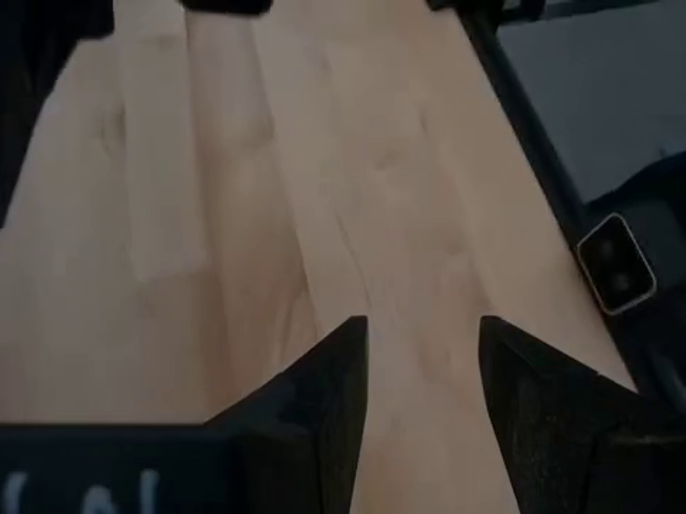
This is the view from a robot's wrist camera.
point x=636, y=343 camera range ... 22.4 centimeters.
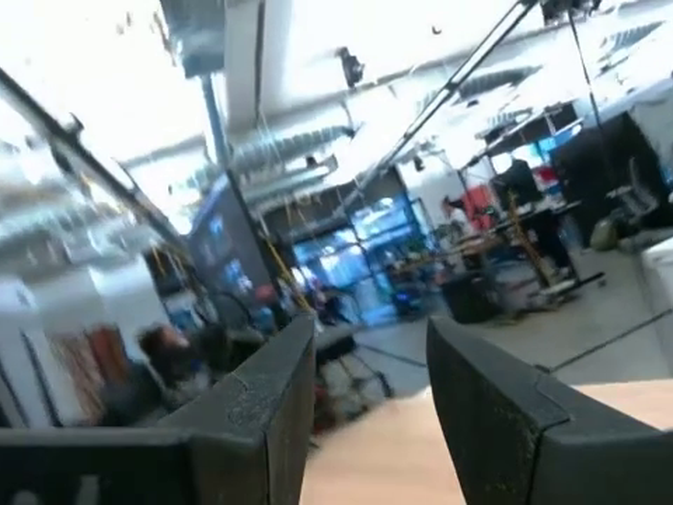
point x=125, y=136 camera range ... 380.7 centimeters.
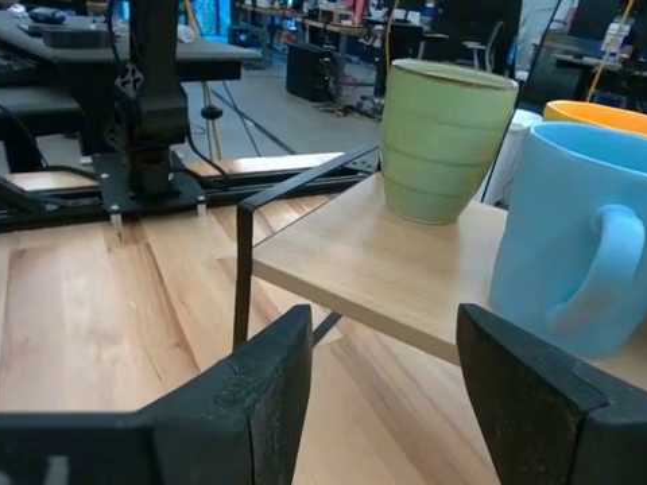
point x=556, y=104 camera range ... 28.1 centimeters.
